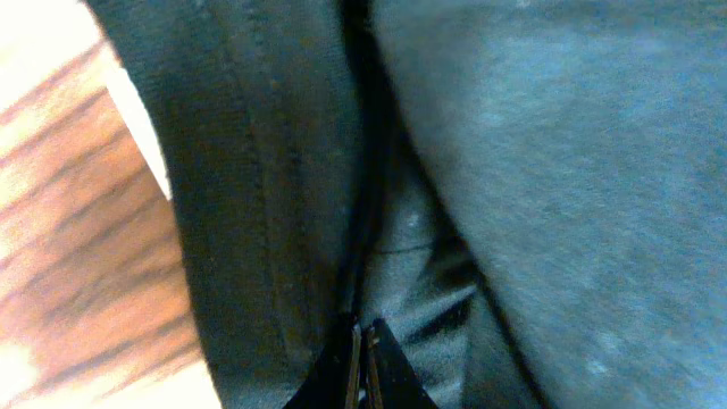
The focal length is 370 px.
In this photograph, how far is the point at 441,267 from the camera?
0.098m

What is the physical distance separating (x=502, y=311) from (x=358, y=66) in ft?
0.256

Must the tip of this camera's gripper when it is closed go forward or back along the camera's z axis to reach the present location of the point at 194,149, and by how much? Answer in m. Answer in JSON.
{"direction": "back", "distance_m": 0.018}

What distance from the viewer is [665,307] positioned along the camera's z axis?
0.119m

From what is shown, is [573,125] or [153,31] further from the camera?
[573,125]

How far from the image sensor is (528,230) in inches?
3.97

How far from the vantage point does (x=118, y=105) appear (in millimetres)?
71

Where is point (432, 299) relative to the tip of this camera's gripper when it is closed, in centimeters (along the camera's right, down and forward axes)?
(1.9, -0.9, 0.4)

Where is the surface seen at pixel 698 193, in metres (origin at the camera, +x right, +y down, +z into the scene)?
(0.102, -0.004, 0.111)

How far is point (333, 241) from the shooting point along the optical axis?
0.088m

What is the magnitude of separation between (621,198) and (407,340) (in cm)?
7.5

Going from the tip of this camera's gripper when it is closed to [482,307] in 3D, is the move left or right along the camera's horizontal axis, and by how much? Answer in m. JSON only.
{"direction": "right", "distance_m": 0.034}

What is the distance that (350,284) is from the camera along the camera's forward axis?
9.1 centimetres

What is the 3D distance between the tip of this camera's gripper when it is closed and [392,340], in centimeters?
1.9

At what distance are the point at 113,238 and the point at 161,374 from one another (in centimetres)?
3.6

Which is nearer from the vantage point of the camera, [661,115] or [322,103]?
[322,103]

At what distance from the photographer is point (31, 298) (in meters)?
0.079

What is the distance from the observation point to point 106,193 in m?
0.075

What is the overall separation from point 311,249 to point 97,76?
5.5 cm

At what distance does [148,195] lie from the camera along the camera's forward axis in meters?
0.077

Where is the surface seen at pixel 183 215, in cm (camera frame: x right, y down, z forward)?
(-3.9, 0.2, 8.0)

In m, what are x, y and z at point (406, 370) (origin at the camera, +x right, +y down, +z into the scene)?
(0.007, 0.030, 0.066)

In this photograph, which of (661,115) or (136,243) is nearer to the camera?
(136,243)

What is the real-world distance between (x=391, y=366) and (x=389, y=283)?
0.029 m
